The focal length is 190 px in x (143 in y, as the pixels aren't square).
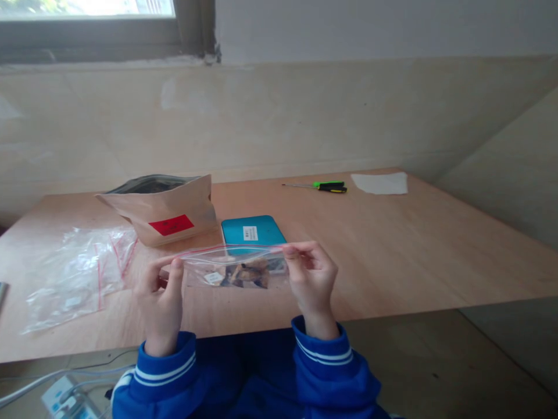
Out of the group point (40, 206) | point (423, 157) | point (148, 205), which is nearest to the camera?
point (148, 205)

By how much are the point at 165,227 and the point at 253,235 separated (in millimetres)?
188

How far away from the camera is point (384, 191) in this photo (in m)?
0.67

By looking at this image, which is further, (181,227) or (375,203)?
(375,203)

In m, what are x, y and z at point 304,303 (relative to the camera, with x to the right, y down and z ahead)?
(0.028, 0.149, 0.236)

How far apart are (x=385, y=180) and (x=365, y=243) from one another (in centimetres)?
35.1

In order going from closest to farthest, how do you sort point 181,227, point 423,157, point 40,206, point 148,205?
point 148,205 < point 181,227 < point 40,206 < point 423,157

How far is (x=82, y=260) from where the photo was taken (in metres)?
0.27

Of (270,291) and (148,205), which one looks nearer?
(148,205)

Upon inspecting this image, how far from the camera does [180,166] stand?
50.5cm

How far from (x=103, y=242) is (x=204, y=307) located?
27.9 centimetres

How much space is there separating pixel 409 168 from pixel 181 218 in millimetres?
796

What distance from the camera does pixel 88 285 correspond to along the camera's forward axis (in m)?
0.26

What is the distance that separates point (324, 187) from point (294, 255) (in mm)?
440

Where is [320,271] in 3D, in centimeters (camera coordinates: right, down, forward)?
(4.7, 9.9, 24.3)

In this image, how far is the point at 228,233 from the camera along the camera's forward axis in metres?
0.40

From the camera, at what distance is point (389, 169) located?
783 millimetres

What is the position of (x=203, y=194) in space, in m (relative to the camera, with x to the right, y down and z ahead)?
(-0.128, -0.035, 0.297)

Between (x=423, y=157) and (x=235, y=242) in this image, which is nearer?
(x=235, y=242)

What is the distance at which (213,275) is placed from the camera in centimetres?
21.9

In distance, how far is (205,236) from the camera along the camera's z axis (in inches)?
15.81

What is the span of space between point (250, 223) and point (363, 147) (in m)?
0.49

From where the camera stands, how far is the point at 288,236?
1.530ft
